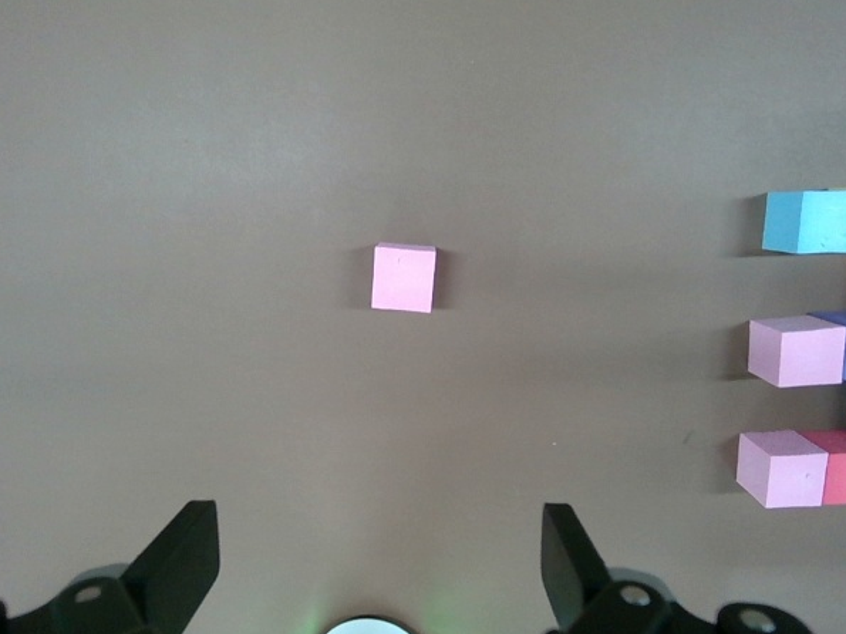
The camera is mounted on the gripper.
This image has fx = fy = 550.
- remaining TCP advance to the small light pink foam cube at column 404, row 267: 39.2cm
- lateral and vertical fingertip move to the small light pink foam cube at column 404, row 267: 0.0cm to the right, then 8.7cm up
